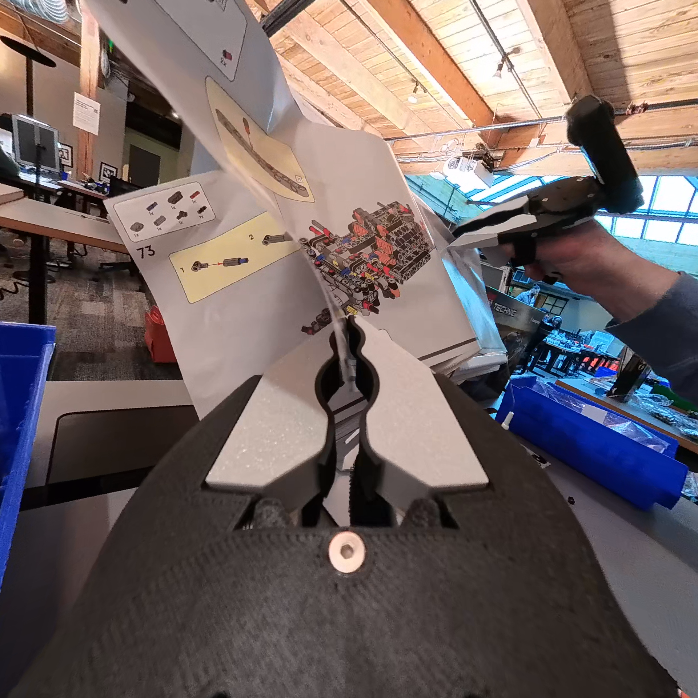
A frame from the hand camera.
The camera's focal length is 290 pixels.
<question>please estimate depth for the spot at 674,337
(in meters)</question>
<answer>0.300</answer>
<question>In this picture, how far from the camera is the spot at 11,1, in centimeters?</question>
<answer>373.8</answer>
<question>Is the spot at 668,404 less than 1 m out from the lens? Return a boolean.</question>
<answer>false</answer>
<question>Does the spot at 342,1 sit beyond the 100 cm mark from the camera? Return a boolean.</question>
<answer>true</answer>
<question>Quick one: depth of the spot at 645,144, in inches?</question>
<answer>125.7</answer>
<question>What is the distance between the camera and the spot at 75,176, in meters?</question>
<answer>4.574</answer>
